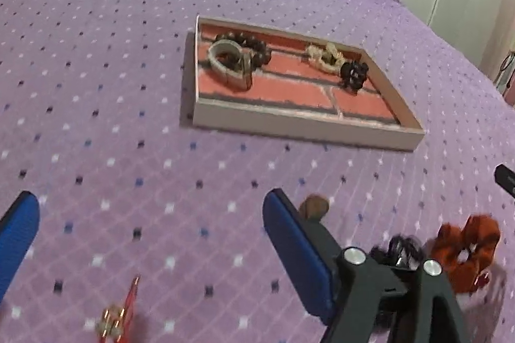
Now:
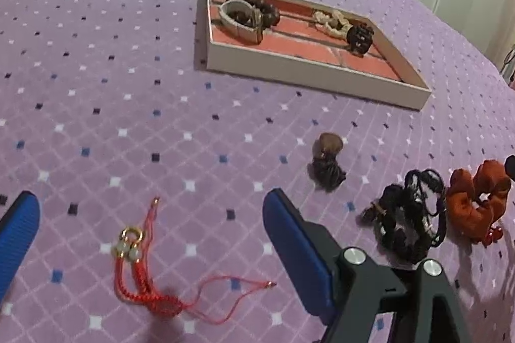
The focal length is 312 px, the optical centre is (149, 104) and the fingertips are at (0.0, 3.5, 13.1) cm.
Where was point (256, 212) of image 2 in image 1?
[235, 288]
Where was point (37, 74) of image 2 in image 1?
[20, 134]
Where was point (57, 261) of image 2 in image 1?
[46, 337]
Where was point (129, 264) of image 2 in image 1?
[111, 341]
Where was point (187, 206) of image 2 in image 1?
[167, 284]
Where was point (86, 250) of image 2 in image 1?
[72, 326]
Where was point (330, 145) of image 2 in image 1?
[315, 211]
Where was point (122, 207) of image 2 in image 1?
[104, 286]
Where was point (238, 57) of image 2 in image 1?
[226, 110]
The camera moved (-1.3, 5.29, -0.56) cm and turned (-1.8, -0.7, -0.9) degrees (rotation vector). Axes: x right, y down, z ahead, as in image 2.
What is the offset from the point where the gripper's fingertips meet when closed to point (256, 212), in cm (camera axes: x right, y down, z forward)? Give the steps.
Same point in image 1: (235, 288)
Lens distortion: too large to triangulate
Estimated depth ≈ 20.4 cm
Right of the camera ≈ 7.7 cm
Down from the camera ≈ 7.7 cm
From the fingertips = (right, down, depth) − fingertips = (7.7, 7.7, 20.4) − (0.0, 3.5, 13.1) = (7.7, 4.2, 7.3) cm
Would closing now pinch that exact spot? no
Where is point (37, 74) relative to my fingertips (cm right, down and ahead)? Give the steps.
Same point in image 1: (20, 134)
Lens distortion: too large to triangulate
Estimated depth ≈ 31.9 cm
Right of the camera ≈ -12.0 cm
Down from the camera ≈ -3.3 cm
From the fingertips = (right, down, depth) − fingertips = (-12.0, -3.3, 31.9) − (0.0, 3.5, 13.1) = (-12.0, -6.8, 18.8) cm
Would closing now pinch that exact spot? no
